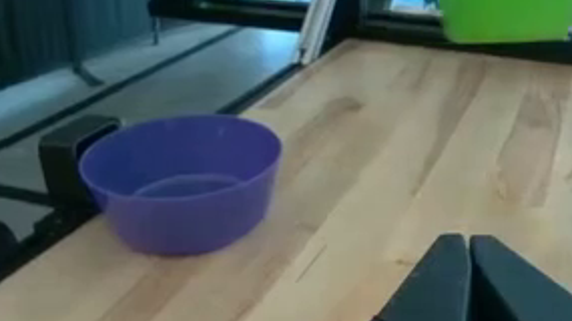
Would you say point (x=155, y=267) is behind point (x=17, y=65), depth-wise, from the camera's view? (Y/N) N
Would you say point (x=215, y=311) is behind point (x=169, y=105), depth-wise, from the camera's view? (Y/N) N
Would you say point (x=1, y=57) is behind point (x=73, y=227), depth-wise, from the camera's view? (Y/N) Y
